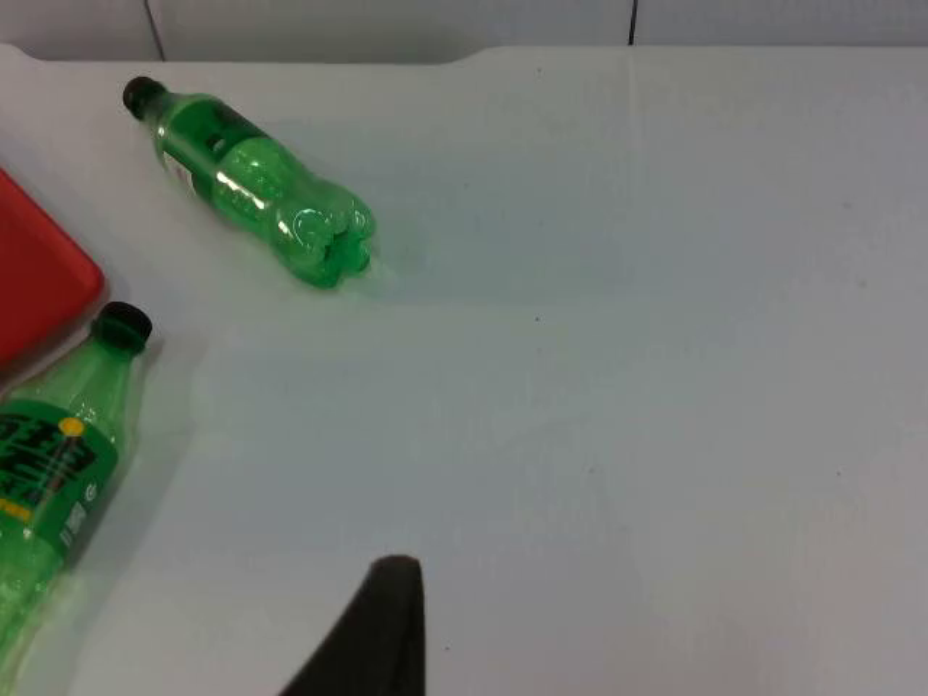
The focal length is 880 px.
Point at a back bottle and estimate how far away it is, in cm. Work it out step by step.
Position in the image: (248, 180)
Edge pixels: (221, 214), (274, 139)
Size in pixels = √((274 - 221)² + (214 - 139)²) = 92 px
Physical size ≈ 5.8 cm
Depth = focal length × physical size / size in pixels = 880 × 5.8 / 92 = 55.5 cm
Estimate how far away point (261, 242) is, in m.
0.584
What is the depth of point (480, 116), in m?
0.668
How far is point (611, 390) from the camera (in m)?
0.496
